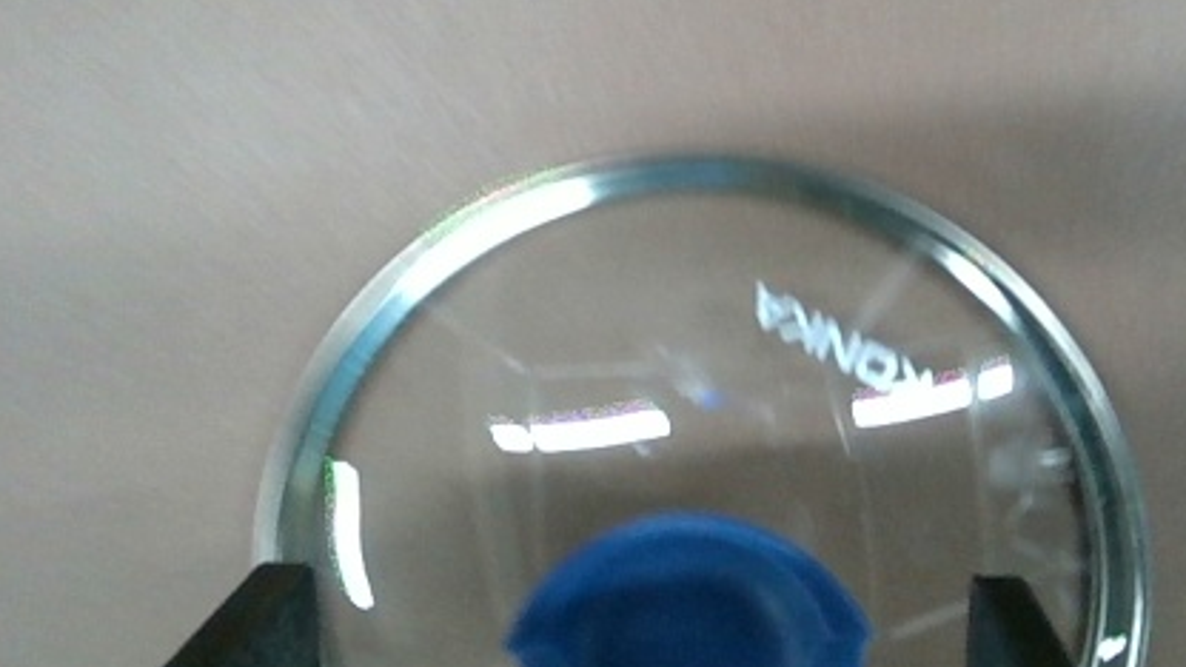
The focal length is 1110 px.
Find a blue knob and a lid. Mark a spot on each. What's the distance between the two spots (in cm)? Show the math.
Blue knob: at (688, 651), depth ≈ 16.4 cm
Lid: at (765, 343), depth ≈ 21.7 cm
Difference across the image ≈ 4.2 cm
Depth difference = 21.7 - 16.4 = 5.3 cm
Distance = sqrt(difference across the image^2 + depth difference^2) = sqrt(4.2^2 + 5.3^2) = 6.8 cm
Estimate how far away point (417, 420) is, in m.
0.220
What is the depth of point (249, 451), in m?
0.221
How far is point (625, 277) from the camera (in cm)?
21.6
